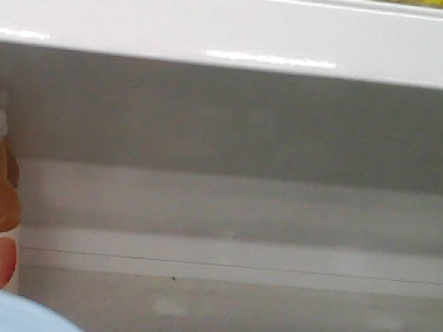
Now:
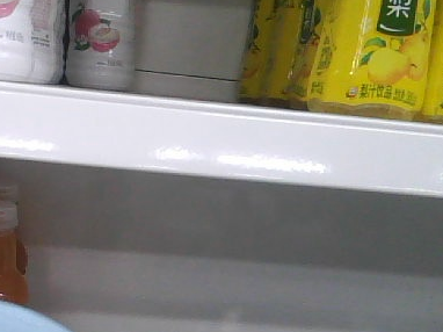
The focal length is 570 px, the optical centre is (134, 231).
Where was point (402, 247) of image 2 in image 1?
[405, 165]
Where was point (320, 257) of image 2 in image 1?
[320, 174]
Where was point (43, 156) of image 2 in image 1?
[31, 39]
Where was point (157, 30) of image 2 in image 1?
out of view
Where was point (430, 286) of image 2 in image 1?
[430, 204]
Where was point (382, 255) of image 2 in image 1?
[383, 173]
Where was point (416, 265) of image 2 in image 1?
[417, 183]
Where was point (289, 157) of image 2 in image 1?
[301, 45]
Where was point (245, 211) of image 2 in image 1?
[245, 125]
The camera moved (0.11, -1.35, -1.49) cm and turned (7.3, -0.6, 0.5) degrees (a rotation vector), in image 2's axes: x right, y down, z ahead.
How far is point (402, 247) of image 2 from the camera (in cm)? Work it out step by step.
Match in image 1: (405, 165)
Lens distortion: small
With the camera's turn undone = (405, 165) rotated by (-7.3, 0.6, -0.5) degrees = (410, 235)
Disparity in y = 235 - 247 = -12 px
Pixels from centre = 235 - 231 = 4 px
Depth = (focal length * move down - pixels from centre * move ahead) / disparity = (570 * (-1.35) - 4 * (-1.49)) / (-12) = (-769.5 - (-5.96)) / (-12) = -763.54 / (-12) = 63.6 cm
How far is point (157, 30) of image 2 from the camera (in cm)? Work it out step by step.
Match in image 1: out of view, so can't triangulate
Depth ≈ 58.5 cm
